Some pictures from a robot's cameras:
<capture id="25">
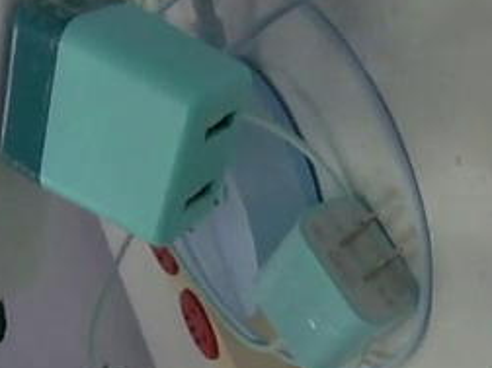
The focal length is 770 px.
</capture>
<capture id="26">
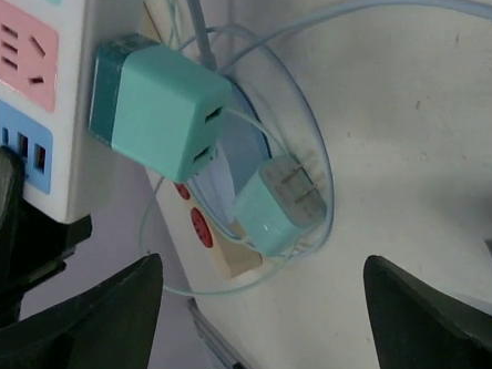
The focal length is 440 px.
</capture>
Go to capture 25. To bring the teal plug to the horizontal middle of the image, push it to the right.
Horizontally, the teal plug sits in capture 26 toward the left.
